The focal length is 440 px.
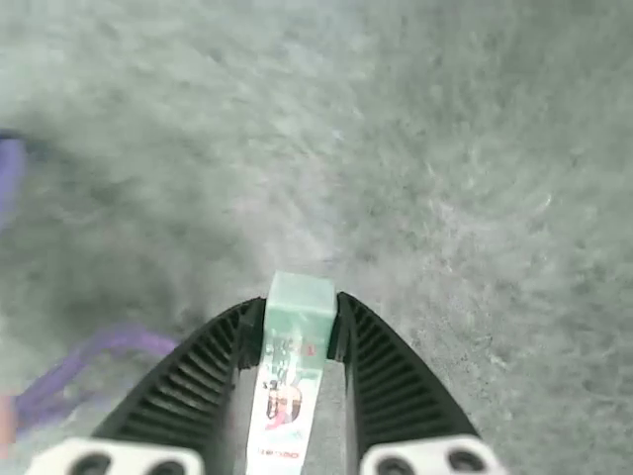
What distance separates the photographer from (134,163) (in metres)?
0.209

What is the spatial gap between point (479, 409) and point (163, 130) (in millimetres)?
196

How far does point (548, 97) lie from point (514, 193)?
4.1 cm

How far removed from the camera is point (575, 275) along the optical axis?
19.5cm

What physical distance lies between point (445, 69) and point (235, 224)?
0.373ft

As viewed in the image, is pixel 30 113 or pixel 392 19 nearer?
pixel 392 19

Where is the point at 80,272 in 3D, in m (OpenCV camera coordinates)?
(-0.122, 0.017, 0.223)

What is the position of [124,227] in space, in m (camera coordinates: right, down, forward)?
(-0.097, -0.005, 0.215)

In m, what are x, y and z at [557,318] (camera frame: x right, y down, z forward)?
(0.103, 0.036, 0.200)

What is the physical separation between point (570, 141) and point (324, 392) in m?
0.159

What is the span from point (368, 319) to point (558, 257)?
0.378 ft

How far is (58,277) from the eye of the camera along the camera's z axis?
225mm

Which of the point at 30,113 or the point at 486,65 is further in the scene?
the point at 30,113

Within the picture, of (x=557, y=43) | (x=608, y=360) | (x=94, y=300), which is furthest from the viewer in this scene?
(x=94, y=300)

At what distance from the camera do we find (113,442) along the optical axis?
0.076 m

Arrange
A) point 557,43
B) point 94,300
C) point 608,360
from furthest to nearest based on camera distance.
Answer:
point 94,300 > point 608,360 > point 557,43

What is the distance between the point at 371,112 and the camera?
0.629 ft

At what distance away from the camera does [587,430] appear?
0.684 feet

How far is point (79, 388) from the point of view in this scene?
0.235m

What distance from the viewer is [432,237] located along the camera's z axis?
19.9cm

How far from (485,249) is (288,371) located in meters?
0.114

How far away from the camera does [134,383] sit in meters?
0.231

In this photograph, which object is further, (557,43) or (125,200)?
(125,200)
